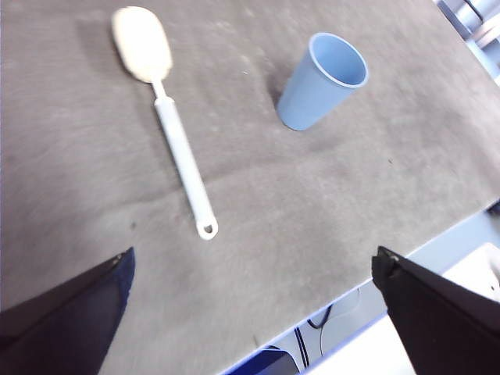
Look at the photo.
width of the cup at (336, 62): 6.8 centimetres
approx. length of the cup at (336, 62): 12.0 centimetres
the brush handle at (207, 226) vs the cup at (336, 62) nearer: the brush handle
